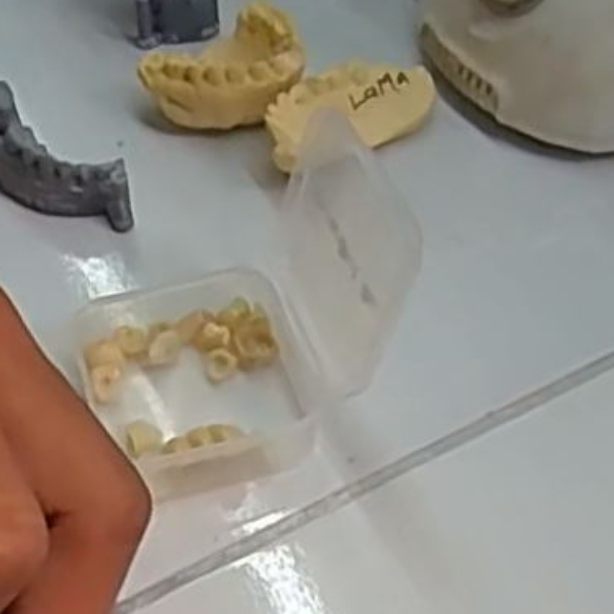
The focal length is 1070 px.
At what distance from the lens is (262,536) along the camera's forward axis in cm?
26.1

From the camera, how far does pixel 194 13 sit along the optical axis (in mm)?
385

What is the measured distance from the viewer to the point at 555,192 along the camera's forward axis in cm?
34.6

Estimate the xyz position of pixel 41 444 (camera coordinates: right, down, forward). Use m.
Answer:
(-0.051, 0.026, 0.208)

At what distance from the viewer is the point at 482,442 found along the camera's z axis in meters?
0.28

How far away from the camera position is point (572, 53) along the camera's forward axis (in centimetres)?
32.4

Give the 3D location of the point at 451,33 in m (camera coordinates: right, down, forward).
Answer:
(0.048, -0.091, 0.353)

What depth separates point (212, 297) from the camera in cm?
29.3

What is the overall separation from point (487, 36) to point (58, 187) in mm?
145

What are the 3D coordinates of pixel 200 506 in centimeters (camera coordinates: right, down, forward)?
(-2.6, 4.8, 26.3)

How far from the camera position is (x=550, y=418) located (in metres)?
0.28

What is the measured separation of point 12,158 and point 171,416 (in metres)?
0.10

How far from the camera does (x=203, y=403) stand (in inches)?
11.19

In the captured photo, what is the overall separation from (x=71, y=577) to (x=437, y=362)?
0.16 meters

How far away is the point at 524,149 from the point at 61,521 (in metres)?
0.21

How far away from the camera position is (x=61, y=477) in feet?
0.68
